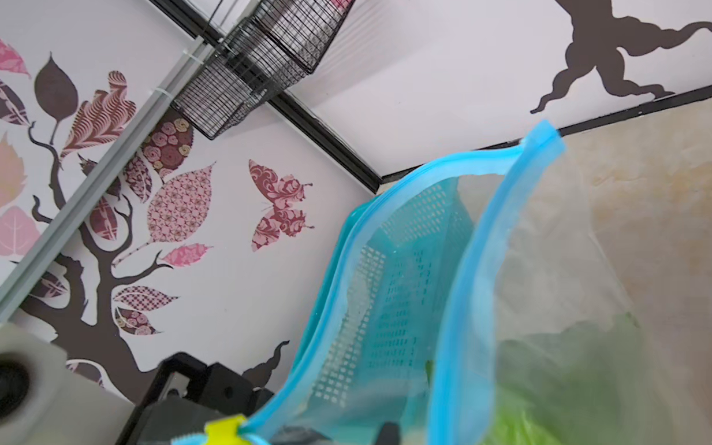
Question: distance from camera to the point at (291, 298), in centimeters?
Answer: ~86.3 cm.

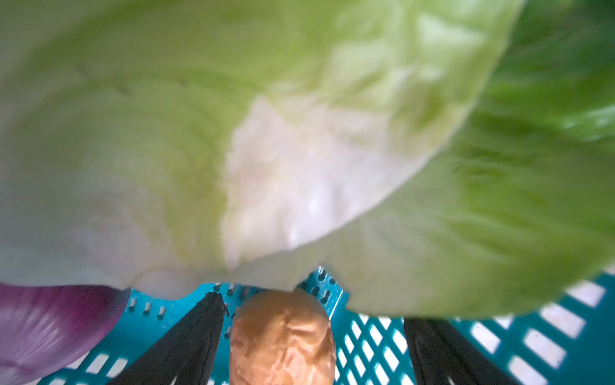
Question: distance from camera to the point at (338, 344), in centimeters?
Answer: ~16.4 cm.

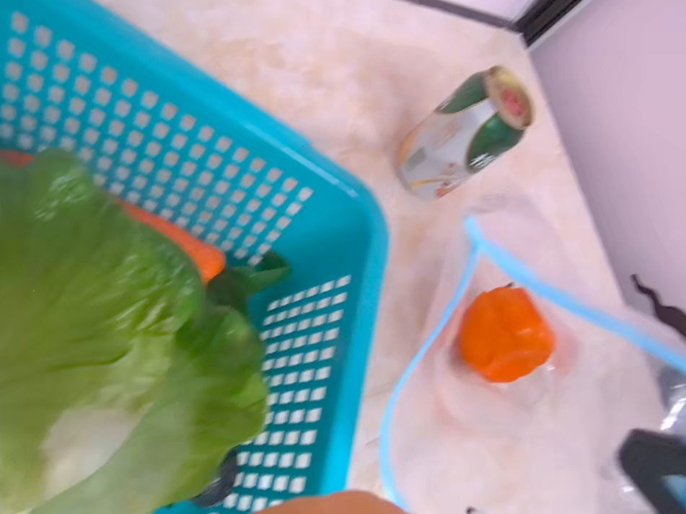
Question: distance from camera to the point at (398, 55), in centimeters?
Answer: ~53.2 cm.

